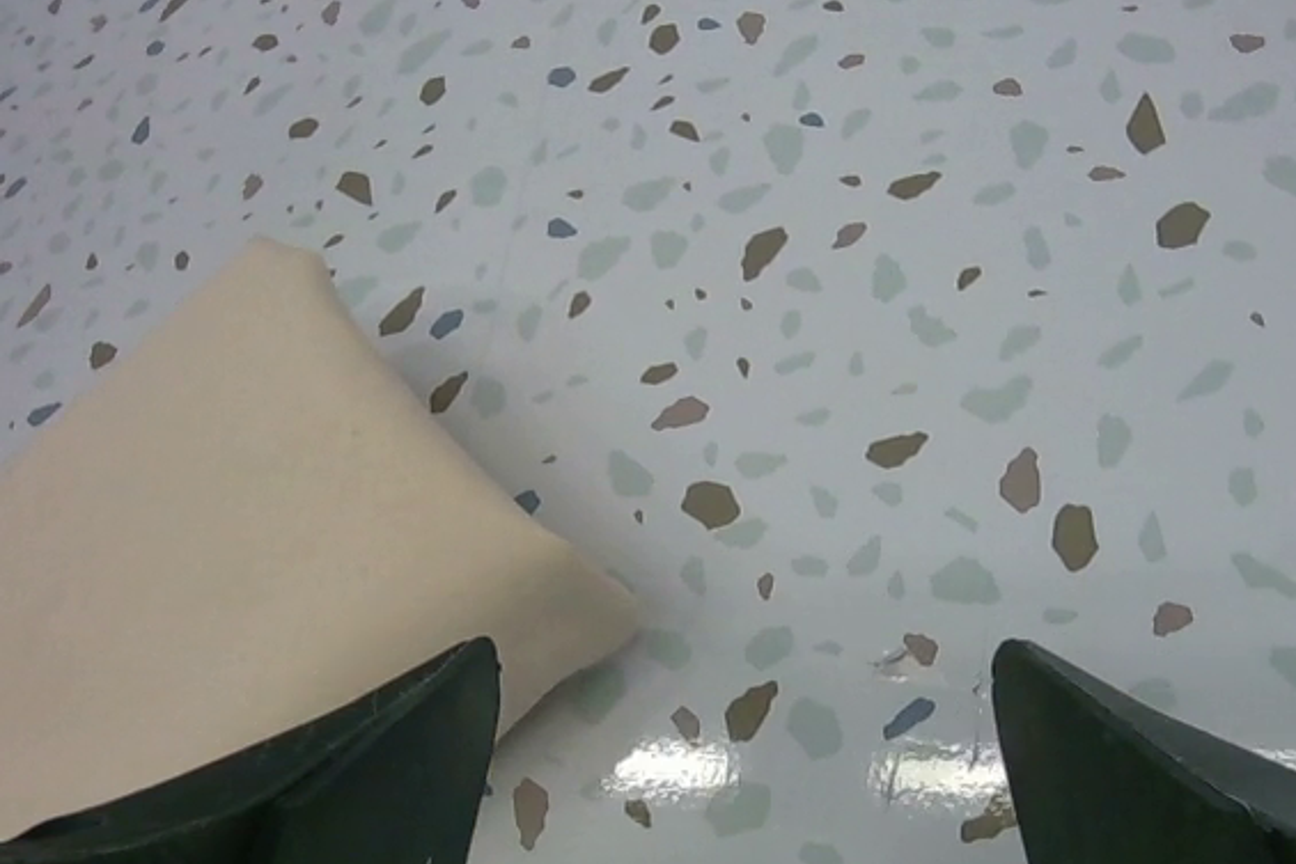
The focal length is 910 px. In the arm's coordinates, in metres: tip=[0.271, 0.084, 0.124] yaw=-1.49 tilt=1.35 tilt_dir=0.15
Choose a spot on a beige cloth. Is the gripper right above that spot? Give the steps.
Beige cloth: at (246, 530)
Where the gripper would land: (874, 795)
Gap right in the picture ≈ -0.160 m
Gap up in the picture ≈ 0.068 m
Picture right, in the arm's axes = (cos(yaw), sin(yaw)) = (cos(-1.49), sin(-1.49)) = (0.081, -0.997)
Picture up, in the arm's axes = (-sin(yaw), cos(yaw)) = (0.997, 0.081)
Move = gap right * picture right + gap up * picture up = -0.160 * (0.081, -0.997) + 0.068 * (0.997, 0.081) = (0.055, 0.165) m
Target = tip + move = (0.271, 0.084) + (0.055, 0.165) = (0.326, 0.249) m
Length of the move = sqrt(0.055^2 + 0.165^2) = 0.174 m
Lined up (within 0.02 m)? 0.174 >= 0.02, so no
